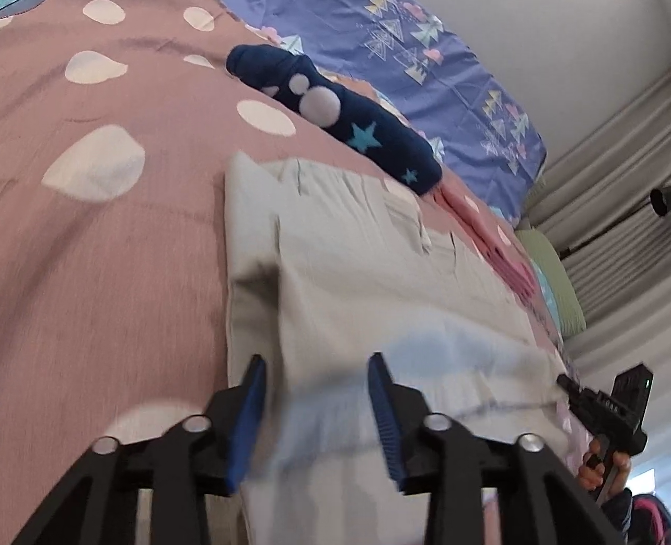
Am I right that the navy star-patterned garment near (339, 115) is closer to the camera than the purple patterned pillow near (391, 52), or not? yes
The surface at (122, 46) and the surface at (435, 101): how much farther off is the second one? approx. 29.5 in
Need the closer of the surface at (489, 134) and the surface at (196, 369) to the camera. the surface at (196, 369)
At what distance from the camera does the surface at (242, 149) appear? approx. 9.2 in
What's the depth to the surface at (214, 428)? approx. 2.9 in
Camera-to-surface at (492, 32) range? approx. 36.8 in
